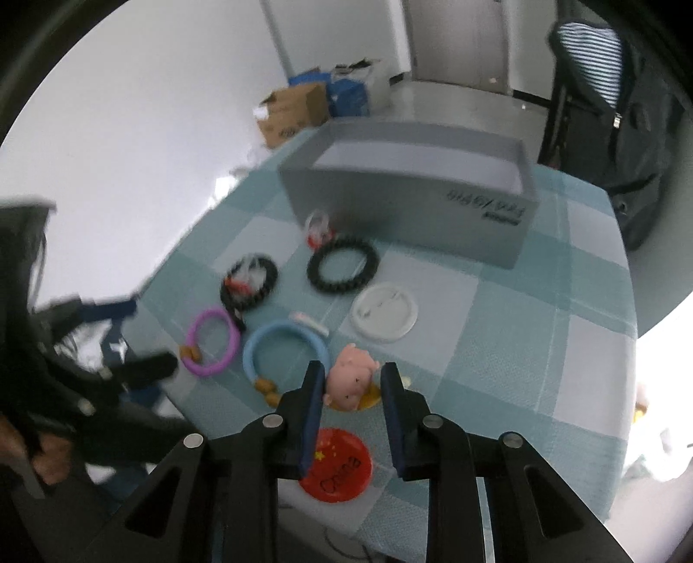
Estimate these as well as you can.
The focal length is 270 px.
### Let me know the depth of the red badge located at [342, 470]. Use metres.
It's 0.116 metres away.

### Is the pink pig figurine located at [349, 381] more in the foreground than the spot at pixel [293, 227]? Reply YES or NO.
YES.

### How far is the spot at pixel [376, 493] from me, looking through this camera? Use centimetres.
Around 11.2 centimetres.

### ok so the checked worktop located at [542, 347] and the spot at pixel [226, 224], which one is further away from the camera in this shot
The spot at pixel [226, 224] is further.

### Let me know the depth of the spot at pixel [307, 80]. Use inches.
Looks like 35.2 inches.

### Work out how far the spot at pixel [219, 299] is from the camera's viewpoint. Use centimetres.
Depth: 20.2 centimetres.

